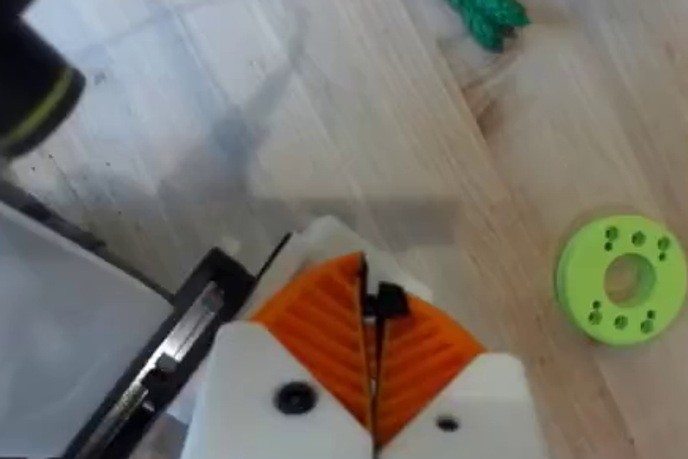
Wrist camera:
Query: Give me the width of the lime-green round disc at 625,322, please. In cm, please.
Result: ~9.0 cm
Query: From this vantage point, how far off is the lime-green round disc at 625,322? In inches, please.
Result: ~15.3 in
